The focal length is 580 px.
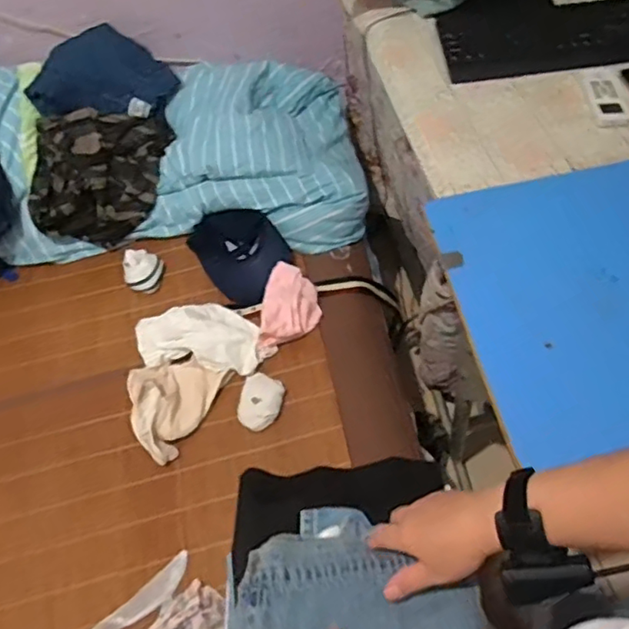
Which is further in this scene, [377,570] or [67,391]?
[67,391]

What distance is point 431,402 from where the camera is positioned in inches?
57.17

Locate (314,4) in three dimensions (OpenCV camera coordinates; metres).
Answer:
(0.001, -0.773, 1.390)

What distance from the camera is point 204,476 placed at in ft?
3.322

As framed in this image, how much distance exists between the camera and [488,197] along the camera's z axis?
2.675 feet

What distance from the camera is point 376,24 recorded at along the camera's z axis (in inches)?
43.14

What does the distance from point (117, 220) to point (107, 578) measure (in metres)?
0.697

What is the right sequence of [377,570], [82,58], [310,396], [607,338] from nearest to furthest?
[377,570] → [607,338] → [310,396] → [82,58]

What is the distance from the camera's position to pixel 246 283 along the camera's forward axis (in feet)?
3.994

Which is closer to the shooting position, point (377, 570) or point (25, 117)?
point (377, 570)

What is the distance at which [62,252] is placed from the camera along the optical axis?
1.307 meters

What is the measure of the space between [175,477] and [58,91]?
815 millimetres

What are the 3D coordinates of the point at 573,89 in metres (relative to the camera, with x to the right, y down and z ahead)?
(0.441, -0.384, 0.922)

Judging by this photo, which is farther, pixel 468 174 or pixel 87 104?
pixel 87 104

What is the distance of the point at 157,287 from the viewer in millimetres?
1235

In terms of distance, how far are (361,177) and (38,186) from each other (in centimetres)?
65.7

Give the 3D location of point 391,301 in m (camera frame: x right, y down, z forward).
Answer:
(0.169, -0.031, 1.251)

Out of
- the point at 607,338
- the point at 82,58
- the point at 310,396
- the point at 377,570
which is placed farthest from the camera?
the point at 82,58

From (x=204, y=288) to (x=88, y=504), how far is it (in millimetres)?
440

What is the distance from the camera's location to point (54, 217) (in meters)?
1.212

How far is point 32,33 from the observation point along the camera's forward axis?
4.465ft

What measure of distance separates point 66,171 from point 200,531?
0.754m

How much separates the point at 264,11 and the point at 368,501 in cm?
121.7
